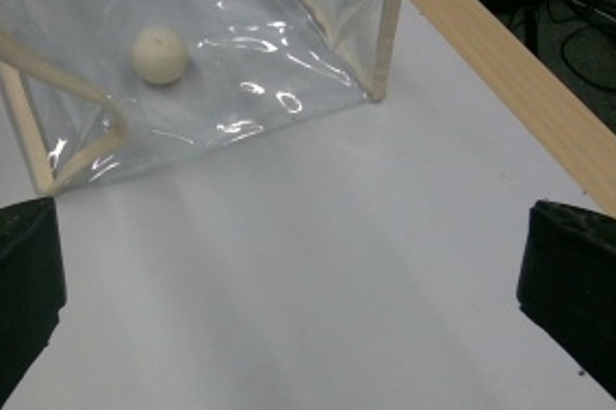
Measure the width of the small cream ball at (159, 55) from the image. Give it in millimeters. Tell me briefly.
The true width of the small cream ball at (159, 55) is 37 mm.
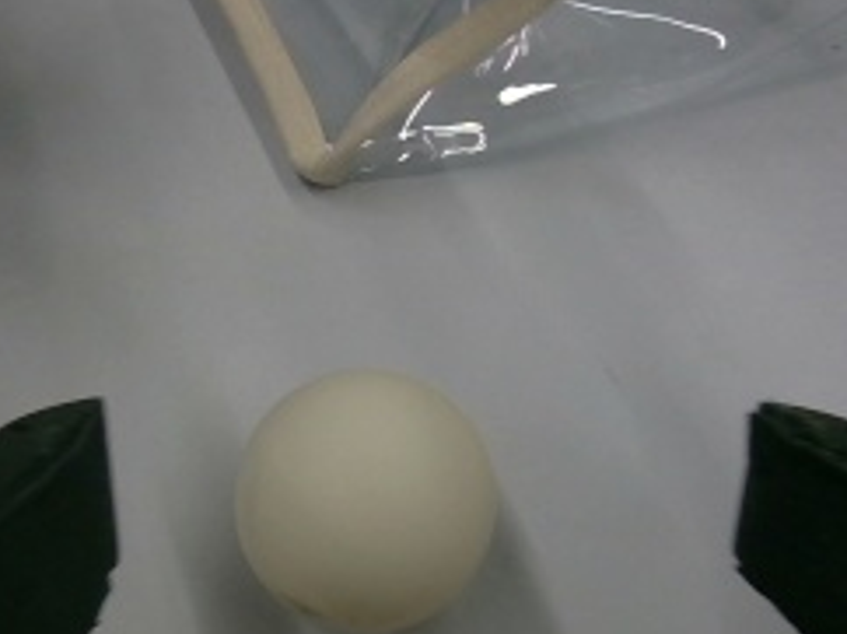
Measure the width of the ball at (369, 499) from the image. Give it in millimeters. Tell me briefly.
The true width of the ball at (369, 499) is 38 mm.
